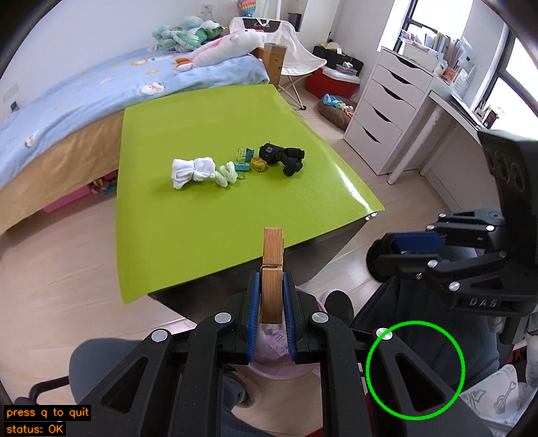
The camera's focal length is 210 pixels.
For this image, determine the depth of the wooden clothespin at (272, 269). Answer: 12.1 centimeters
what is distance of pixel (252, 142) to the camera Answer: 40.0 centimeters
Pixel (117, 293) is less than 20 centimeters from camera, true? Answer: no
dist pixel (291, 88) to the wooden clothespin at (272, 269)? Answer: 178.6 centimeters
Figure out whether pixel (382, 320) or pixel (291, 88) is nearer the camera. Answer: pixel (382, 320)
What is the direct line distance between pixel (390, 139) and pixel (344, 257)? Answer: 69.7 centimeters
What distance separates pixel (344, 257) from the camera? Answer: 73.7 centimeters
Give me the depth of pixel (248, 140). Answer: 40.3 centimeters
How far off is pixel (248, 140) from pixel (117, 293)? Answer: 62.4 centimeters
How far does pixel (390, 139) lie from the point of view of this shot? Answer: 89.4 centimeters
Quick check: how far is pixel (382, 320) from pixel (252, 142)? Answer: 42.4 centimeters
